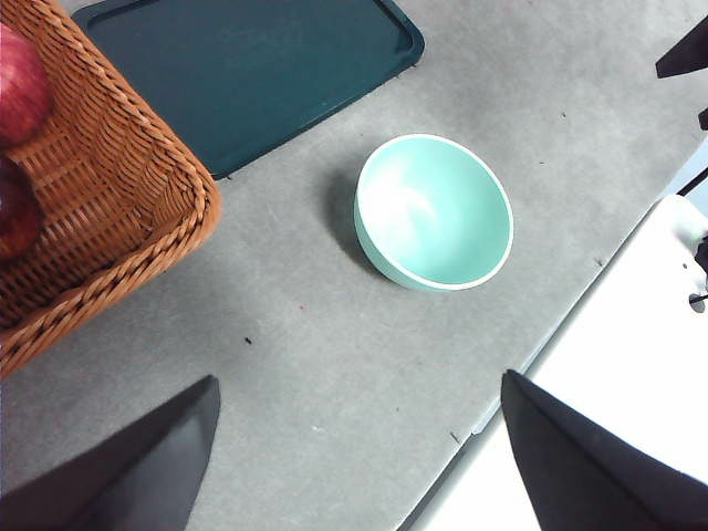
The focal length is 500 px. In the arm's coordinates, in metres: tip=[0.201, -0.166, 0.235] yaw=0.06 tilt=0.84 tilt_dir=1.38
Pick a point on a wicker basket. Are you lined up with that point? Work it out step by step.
Wicker basket: pixel (128, 199)
Going straight down, the gripper lands at: (272, 460)
Offset right in the image ≈ -0.107 m
Offset up in the image ≈ 0.157 m
Image right, in the arm's axes = (cos(yaw), sin(yaw)) = (cos(0.06), sin(0.06)) = (0.998, 0.060)
Image up, in the arm's axes = (-sin(yaw), cos(yaw)) = (-0.060, 0.998)
Move = offset right · image right + offset up · image up = -0.107 · (0.998, 0.060) + 0.157 · (-0.060, 0.998) = (-0.116, 0.150) m
New position = tip + move = (0.201, -0.166) + (-0.116, 0.150) = (0.085, -0.016) m
Length of the move = √((-0.116)² + 0.150²) = 0.190 m
Lined up (within 0.02 m)? 0.190 ≥ 0.02, so no
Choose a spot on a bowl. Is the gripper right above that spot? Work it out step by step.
Bowl: pixel (434, 220)
Going straight down, the gripper lands at: (272, 460)
Offset right in the image ≈ 0.119 m
Offset up in the image ≈ 0.187 m
Image right, in the arm's axes = (cos(yaw), sin(yaw)) = (cos(0.06), sin(0.06)) = (0.998, 0.060)
Image up, in the arm's axes = (-sin(yaw), cos(yaw)) = (-0.060, 0.998)
Move = offset right · image right + offset up · image up = 0.119 · (0.998, 0.060) + 0.187 · (-0.060, 0.998) = (0.108, 0.194) m
New position = tip + move = (0.201, -0.166) + (0.108, 0.194) = (0.309, 0.028) m
Length of the move = √(0.108² + 0.194²) = 0.222 m
Lined up (within 0.02 m)? 0.222 ≥ 0.02, so no
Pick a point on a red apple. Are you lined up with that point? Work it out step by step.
Red apple: pixel (25, 102)
Going straight down, the gripper lands at: (272, 460)
Offset right in the image ≈ -0.158 m
Offset up in the image ≈ 0.180 m
Image right, in the arm's axes = (cos(yaw), sin(yaw)) = (cos(0.06), sin(0.06)) = (0.998, 0.060)
Image up, in the arm's axes = (-sin(yaw), cos(yaw)) = (-0.060, 0.998)
Move = offset right · image right + offset up · image up = -0.158 · (0.998, 0.060) + 0.180 · (-0.060, 0.998) = (-0.168, 0.170) m
New position = tip + move = (0.201, -0.166) + (-0.168, 0.170) = (0.033, 0.004) m
Length of the move = √((-0.168)² + 0.170²) = 0.239 m
Lined up (within 0.02 m)? 0.239 ≥ 0.02, so no
